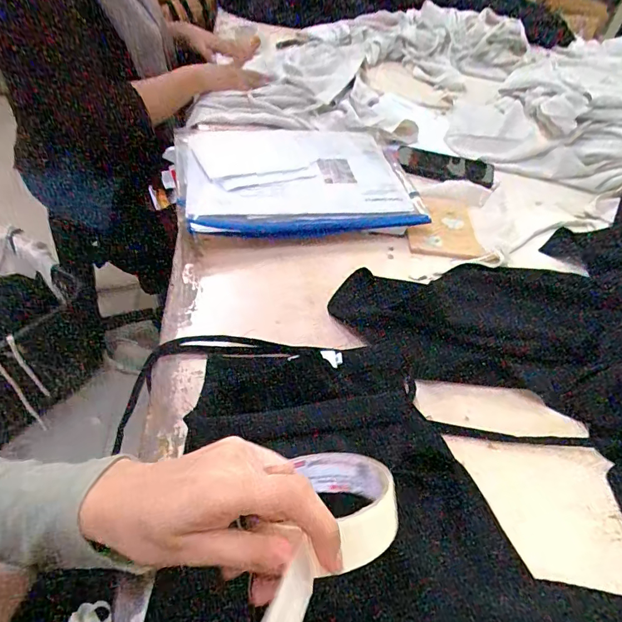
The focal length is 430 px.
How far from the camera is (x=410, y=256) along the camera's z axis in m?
0.55

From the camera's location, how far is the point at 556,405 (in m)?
0.41

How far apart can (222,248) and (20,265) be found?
851 millimetres

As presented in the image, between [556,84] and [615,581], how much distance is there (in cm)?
73.9

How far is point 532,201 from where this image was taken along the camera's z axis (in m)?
0.65

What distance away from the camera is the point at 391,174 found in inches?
23.77

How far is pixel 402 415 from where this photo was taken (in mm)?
380

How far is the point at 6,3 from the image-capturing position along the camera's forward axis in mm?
584

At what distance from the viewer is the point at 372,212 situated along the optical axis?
1.836ft

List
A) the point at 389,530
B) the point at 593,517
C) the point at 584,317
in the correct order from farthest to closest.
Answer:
the point at 584,317, the point at 593,517, the point at 389,530

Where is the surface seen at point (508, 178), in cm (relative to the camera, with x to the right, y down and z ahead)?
(31.1, -20.8, 67.5)

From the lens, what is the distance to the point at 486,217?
1.996 ft

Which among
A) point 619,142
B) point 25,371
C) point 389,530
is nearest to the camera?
point 389,530

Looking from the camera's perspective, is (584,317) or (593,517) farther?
(584,317)

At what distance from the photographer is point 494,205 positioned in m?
0.63

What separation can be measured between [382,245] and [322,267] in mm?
91

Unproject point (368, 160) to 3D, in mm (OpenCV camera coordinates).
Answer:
(85, -222, 631)

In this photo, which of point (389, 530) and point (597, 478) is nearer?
point (389, 530)

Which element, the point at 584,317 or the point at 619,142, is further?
the point at 619,142

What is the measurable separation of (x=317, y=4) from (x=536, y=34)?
647mm

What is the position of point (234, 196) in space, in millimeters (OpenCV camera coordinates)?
(-99, -149, 555)

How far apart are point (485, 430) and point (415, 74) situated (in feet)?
2.76

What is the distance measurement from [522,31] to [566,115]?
475mm
